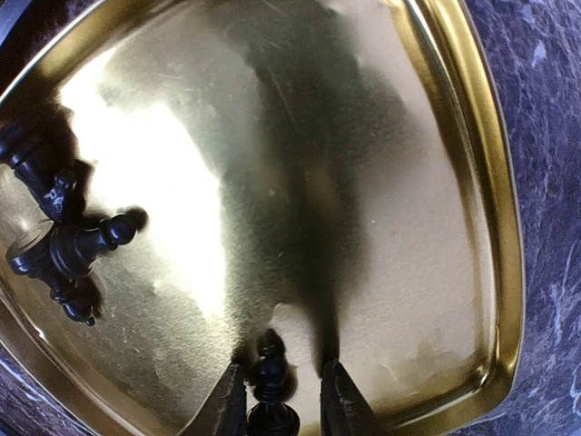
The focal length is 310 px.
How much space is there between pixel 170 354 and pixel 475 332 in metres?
0.107

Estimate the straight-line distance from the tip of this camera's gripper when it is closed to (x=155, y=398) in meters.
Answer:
0.057

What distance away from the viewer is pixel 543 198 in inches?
2.89

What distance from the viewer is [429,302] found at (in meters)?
0.085

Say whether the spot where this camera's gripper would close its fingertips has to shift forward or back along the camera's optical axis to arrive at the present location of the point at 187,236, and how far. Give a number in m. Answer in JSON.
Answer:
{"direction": "back", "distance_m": 0.017}

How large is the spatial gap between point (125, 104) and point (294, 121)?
1.58 inches

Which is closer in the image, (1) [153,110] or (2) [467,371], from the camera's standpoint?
(1) [153,110]

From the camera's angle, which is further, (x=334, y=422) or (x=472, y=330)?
(x=472, y=330)

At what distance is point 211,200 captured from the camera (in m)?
0.073

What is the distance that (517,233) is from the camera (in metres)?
0.068

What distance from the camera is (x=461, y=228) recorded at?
0.248ft

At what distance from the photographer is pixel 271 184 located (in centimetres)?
7.2

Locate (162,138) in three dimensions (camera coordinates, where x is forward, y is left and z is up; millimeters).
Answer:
(67, 28, 19)

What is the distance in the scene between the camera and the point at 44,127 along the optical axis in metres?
0.064

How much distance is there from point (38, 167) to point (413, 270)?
10.5 cm

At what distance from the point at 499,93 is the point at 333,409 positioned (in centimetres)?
9.3

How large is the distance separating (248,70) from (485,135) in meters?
0.058

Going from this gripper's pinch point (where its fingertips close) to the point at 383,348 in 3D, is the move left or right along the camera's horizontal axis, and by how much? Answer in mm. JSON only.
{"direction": "right", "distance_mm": 33}

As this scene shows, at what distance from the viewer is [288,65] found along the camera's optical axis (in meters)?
0.061

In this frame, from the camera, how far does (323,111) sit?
0.213ft

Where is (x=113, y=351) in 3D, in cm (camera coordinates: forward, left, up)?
(9.5, 6.2, -4.9)

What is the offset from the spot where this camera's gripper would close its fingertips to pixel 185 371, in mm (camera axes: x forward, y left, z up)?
(4, 34, -2)

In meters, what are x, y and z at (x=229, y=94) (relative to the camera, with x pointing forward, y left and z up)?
(0.064, 0.012, 0.027)

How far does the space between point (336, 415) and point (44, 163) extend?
100 millimetres

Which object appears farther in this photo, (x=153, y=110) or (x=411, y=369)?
(x=411, y=369)
